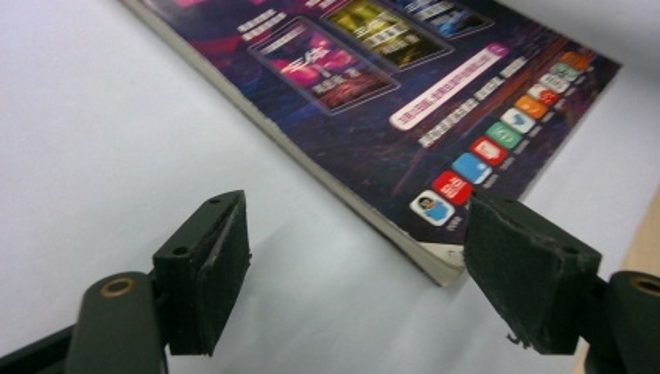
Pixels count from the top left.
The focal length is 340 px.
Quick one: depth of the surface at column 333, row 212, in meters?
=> The surface at column 333, row 212 sits about 0.128 m away.
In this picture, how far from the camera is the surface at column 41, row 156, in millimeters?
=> 127 mm from the camera.
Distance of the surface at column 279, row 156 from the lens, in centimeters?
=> Approximately 14.0 cm.
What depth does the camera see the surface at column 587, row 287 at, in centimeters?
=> 6.3 cm, roughly.
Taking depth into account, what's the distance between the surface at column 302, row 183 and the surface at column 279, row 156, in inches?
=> Straight line: 0.6 in.
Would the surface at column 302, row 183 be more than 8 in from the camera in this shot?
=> nope
